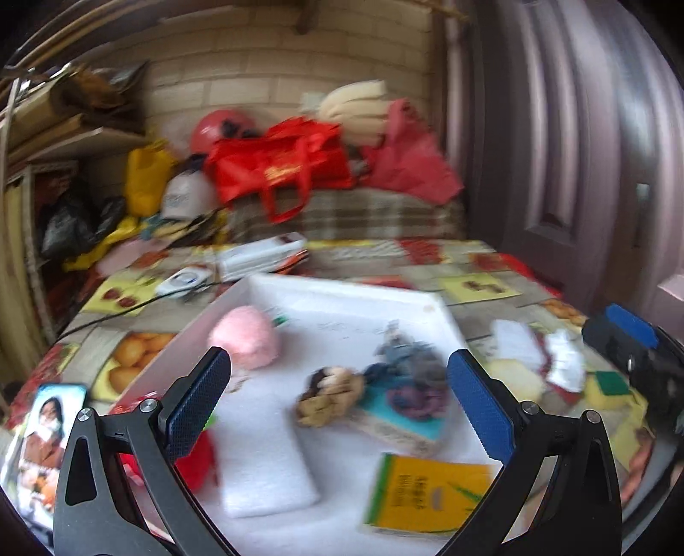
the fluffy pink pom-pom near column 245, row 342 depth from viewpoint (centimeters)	20.9
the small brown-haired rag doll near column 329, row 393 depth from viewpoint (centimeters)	15.5
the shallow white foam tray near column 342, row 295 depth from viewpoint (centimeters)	32.4
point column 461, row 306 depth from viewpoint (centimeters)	37.3
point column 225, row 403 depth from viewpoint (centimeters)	15.9
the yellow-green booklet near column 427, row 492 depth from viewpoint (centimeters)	10.2
